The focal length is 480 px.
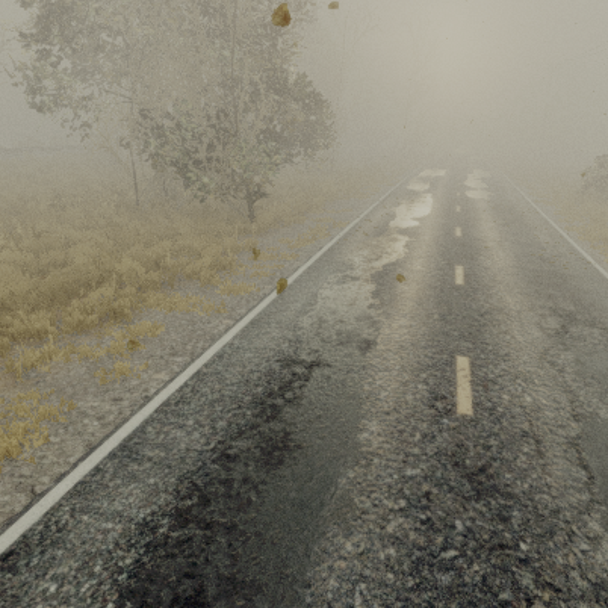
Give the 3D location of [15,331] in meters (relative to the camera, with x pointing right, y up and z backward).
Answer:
(-4.40, -0.38, -8.22)

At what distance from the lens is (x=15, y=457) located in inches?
217

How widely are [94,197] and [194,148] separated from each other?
650cm

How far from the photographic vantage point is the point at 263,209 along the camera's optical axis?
757 inches

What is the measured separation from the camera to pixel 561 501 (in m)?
4.26

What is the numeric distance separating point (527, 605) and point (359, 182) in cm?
2552

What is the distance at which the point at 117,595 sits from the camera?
3.75 meters

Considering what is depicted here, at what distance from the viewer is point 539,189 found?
2934 cm

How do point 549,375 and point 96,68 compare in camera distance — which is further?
point 96,68

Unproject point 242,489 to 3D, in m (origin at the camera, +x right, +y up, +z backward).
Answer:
(-0.51, -1.64, -4.63)

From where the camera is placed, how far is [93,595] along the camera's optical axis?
3.77 meters

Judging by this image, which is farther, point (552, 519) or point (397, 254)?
point (397, 254)

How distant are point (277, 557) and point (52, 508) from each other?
2079 mm

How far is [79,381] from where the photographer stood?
7.01 metres

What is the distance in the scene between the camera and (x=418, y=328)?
7.84m

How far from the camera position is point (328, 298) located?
30.7 feet

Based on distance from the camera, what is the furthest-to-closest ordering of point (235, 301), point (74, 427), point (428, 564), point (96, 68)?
1. point (96, 68)
2. point (235, 301)
3. point (74, 427)
4. point (428, 564)

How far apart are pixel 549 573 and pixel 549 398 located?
2.67 m

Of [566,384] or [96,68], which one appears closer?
[566,384]

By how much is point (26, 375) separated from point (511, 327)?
23.9 feet

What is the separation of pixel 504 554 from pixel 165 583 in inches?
99.3

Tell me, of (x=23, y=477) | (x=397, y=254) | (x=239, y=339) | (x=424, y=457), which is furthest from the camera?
(x=397, y=254)
